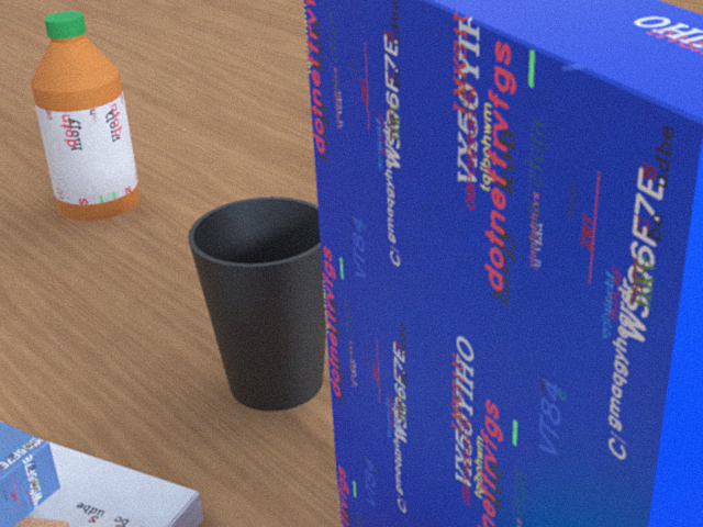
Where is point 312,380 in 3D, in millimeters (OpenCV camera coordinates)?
(-24, 71, 618)

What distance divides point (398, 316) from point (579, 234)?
0.12m

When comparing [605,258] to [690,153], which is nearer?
[690,153]

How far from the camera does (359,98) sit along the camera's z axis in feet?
1.15

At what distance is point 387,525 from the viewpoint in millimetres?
441

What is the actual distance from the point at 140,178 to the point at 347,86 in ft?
1.93

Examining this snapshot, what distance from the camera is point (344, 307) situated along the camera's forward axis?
416mm

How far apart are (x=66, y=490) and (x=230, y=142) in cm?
50.7

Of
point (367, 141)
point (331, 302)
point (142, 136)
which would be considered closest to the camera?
point (367, 141)

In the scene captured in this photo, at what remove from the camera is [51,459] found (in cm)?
47.7

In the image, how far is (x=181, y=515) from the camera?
50.7 centimetres

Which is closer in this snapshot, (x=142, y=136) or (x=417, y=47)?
(x=417, y=47)

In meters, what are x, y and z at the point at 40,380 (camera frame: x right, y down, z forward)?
(-0.200, 0.075, 0.655)

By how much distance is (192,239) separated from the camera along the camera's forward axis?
58.0cm

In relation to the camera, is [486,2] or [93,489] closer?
[486,2]

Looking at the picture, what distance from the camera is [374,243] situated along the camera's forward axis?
37.2 centimetres

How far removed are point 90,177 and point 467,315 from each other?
0.57 metres

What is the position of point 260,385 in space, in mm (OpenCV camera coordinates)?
(-54, 73, 605)

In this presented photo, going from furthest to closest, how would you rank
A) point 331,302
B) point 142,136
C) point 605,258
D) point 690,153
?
point 142,136
point 331,302
point 605,258
point 690,153

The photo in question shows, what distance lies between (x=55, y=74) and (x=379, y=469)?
0.49 m

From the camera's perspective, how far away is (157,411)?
622 mm

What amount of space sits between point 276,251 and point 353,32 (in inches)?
12.03

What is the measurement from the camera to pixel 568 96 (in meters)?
0.25
